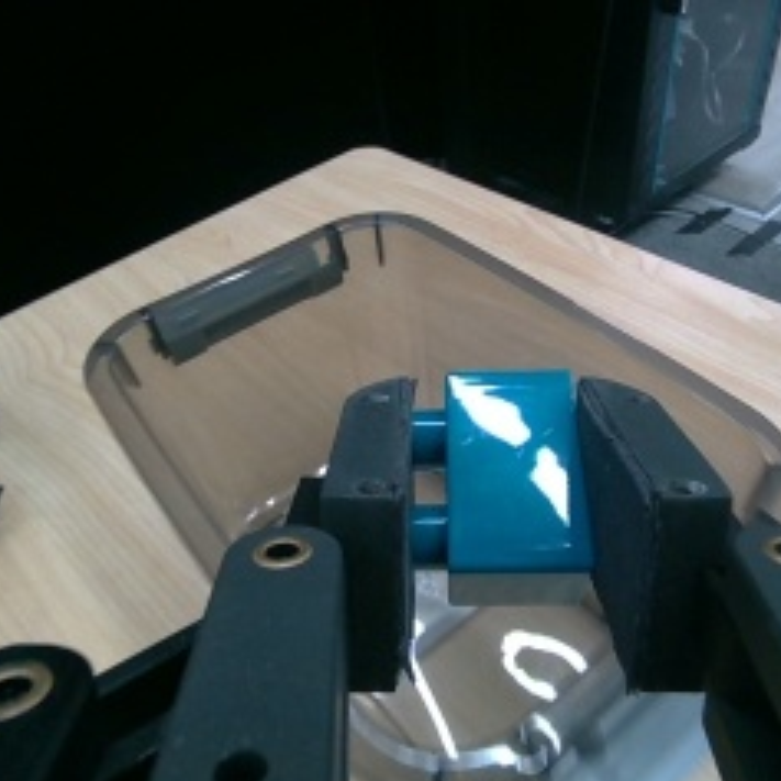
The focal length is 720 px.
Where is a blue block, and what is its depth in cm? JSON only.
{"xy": [519, 515], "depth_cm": 9.2}
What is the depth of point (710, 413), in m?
0.242
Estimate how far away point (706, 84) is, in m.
1.621
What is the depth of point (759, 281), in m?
1.536
